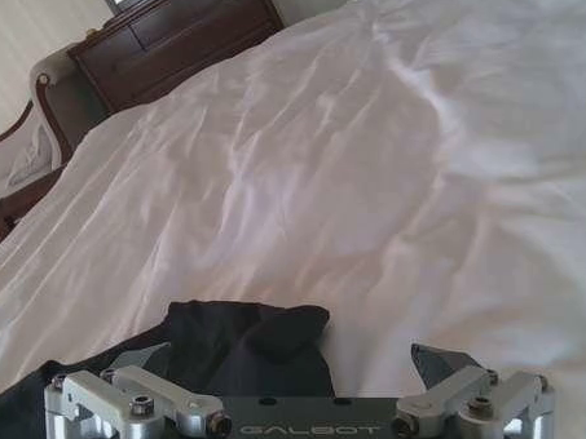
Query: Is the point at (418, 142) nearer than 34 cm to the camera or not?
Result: no
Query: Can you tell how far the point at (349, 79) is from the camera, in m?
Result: ~0.820 m
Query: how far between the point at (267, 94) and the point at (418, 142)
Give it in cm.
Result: ~48.0 cm
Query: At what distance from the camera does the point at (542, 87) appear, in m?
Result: ~0.491 m
